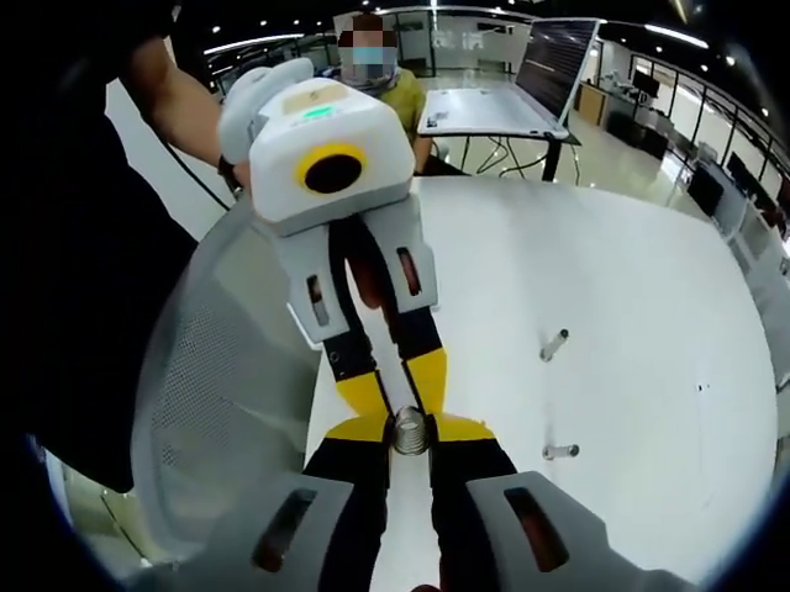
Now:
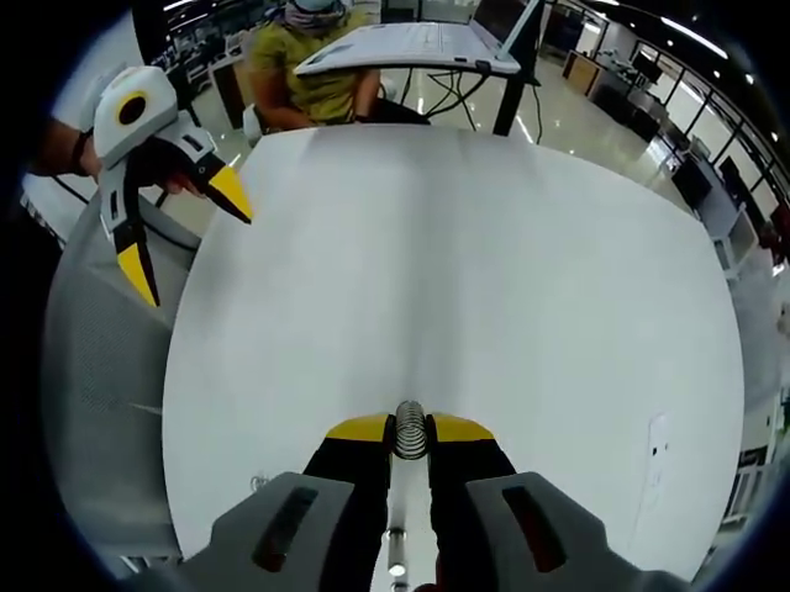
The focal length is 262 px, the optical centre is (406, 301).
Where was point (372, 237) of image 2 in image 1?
[497, 255]
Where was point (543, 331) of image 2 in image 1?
[610, 306]
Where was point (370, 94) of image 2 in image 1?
[425, 152]
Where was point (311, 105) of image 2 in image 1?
hidden
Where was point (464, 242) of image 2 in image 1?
[553, 256]
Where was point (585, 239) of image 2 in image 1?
[623, 250]
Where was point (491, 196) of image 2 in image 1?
[561, 227]
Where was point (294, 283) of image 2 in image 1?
[451, 284]
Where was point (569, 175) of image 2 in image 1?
[605, 207]
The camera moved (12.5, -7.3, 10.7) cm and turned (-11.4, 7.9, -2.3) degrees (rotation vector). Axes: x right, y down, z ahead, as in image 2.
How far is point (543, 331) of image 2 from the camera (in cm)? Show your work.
In image 1: (610, 306)
Lens distortion: too large to triangulate
Estimated depth ≈ 22.9 cm
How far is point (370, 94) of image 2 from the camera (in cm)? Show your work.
In image 1: (425, 152)
Lens distortion: too large to triangulate
Estimated depth ≈ 70.3 cm
